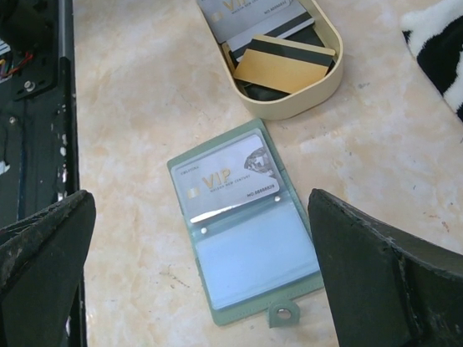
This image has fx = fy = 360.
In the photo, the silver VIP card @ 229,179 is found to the right of the gripper.
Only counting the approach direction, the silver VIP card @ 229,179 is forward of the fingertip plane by 4.3 inches.
